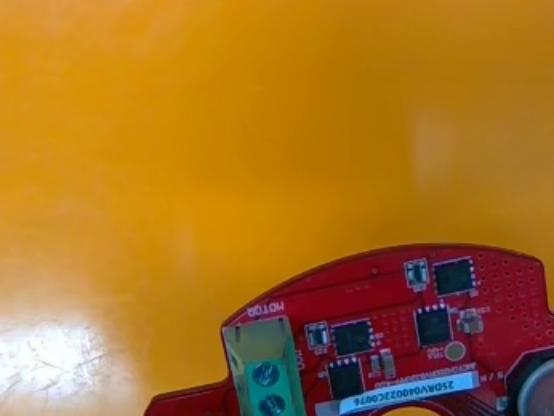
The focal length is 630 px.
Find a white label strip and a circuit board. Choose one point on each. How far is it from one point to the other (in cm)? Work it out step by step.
White label strip: pixel (409, 391), depth ≈ 10.9 cm
Circuit board: pixel (455, 333), depth ≈ 10.8 cm
Gap in the image plane ≈ 1.3 cm
Depth gap = 10.9 − 10.8 = 0.1 cm
Distance = √(gap in the image plane² + depth gap²) = √(1.3² + 0.1²) = 1.3 cm
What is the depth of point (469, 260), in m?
0.106
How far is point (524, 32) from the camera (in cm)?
15.5
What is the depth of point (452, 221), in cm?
17.5
